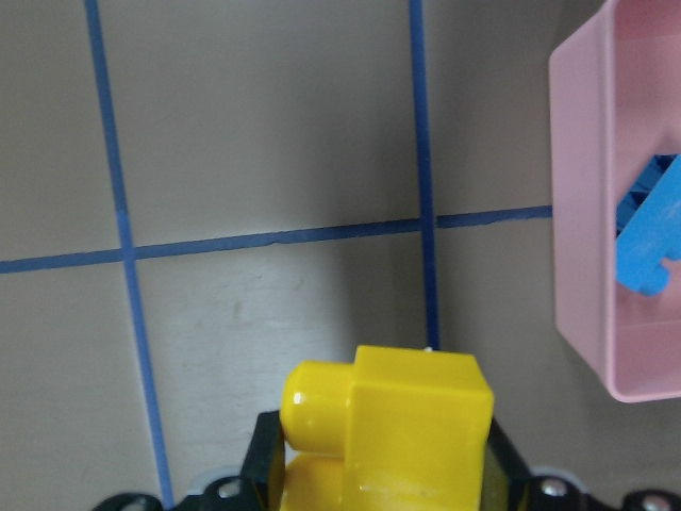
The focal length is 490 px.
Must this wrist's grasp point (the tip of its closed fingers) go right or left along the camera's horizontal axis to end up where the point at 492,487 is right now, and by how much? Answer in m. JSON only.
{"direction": "right", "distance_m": 0.027}

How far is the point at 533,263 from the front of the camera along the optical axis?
0.399 meters

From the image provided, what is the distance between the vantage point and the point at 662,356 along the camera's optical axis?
354 millimetres

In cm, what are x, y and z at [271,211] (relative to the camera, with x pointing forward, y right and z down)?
(39.6, -5.7, -3.7)

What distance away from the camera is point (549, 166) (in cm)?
38.6

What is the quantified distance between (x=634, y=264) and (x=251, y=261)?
291 mm

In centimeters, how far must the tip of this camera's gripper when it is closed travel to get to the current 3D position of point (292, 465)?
3.1

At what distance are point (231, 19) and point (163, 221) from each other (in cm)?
16.5

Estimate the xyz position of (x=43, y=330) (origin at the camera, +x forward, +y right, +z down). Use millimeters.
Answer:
(414, -252, 61)

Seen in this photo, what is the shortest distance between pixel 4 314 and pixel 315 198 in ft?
0.915

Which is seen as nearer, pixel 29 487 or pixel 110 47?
pixel 110 47

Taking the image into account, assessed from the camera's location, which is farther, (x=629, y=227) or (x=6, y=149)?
(x=6, y=149)

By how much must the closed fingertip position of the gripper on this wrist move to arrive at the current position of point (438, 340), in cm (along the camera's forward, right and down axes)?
(25.1, 6.7, 1.1)

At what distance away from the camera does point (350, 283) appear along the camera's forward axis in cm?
40.5

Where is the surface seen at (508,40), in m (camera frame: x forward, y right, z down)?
(0.372, 0.124, -0.163)

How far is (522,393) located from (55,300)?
399 millimetres

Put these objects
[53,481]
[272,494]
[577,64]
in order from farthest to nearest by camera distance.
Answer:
1. [53,481]
2. [577,64]
3. [272,494]

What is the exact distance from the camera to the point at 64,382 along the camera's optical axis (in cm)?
42.1

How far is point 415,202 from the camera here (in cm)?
39.3

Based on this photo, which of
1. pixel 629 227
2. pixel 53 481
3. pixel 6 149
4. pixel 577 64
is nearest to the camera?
pixel 577 64

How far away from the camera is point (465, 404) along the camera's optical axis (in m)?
0.131

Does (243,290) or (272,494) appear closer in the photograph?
(272,494)

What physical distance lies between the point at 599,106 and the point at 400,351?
0.738 feet

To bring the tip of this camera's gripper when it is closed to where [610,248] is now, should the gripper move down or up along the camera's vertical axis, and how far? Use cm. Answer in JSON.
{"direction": "up", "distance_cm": 6.3}

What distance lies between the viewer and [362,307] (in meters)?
0.408

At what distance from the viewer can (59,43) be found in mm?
376

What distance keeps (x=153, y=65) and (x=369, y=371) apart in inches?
13.20
